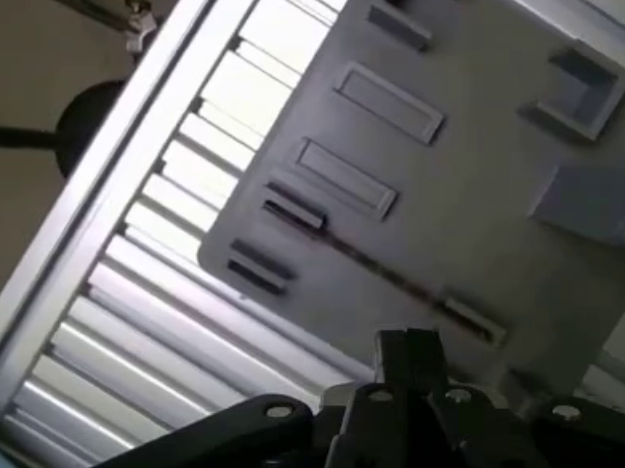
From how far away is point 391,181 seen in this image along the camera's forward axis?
0.34 metres

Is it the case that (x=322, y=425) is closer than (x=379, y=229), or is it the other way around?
(x=322, y=425)

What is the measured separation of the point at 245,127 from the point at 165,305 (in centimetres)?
10.8

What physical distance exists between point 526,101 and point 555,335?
0.423 feet

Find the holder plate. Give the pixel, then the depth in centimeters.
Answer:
(484,196), 33.5 centimeters

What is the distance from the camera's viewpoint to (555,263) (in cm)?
33.9

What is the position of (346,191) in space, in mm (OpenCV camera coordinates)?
(18, -22, 331)

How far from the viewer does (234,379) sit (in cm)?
36.4

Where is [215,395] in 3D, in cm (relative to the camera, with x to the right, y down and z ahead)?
(-5.4, 8.9, 36.6)

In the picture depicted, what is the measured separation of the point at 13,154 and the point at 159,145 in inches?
37.35

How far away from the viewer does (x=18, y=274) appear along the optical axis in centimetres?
36.1

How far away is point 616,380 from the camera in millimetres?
351

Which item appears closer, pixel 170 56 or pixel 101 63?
pixel 170 56

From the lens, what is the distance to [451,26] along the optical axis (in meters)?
0.33

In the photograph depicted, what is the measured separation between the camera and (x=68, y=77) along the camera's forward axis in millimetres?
1142

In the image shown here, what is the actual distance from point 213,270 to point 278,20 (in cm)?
13.9

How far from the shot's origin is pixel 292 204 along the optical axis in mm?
318
